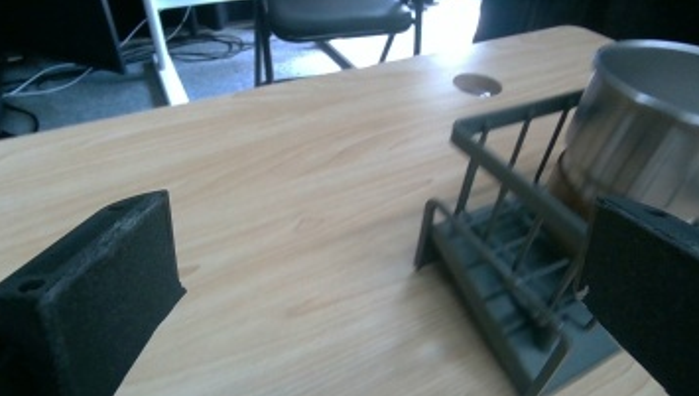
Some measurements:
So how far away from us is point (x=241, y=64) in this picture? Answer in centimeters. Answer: 177.6 centimeters
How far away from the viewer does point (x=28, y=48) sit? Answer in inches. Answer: 60.5 inches
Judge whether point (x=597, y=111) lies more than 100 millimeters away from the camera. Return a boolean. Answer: true
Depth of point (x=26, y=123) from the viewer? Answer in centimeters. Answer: 139.8 centimeters
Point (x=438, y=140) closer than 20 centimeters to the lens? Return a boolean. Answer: false
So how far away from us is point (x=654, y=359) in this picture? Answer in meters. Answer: 0.076 meters
